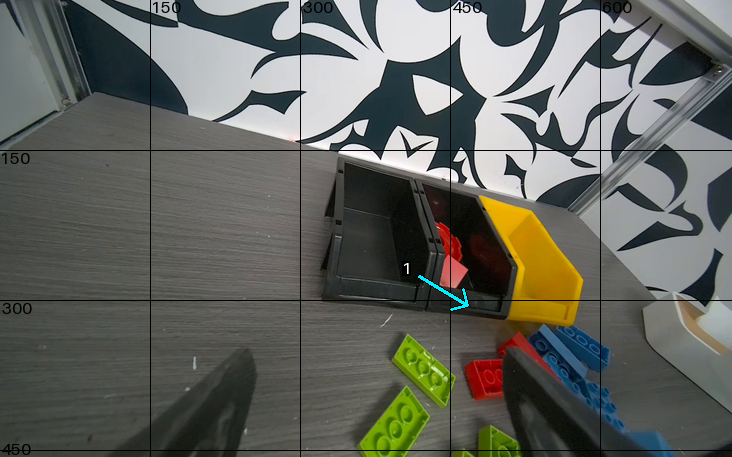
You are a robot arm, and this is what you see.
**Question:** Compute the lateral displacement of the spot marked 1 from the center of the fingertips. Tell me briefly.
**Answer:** Around 4.6 inches right.

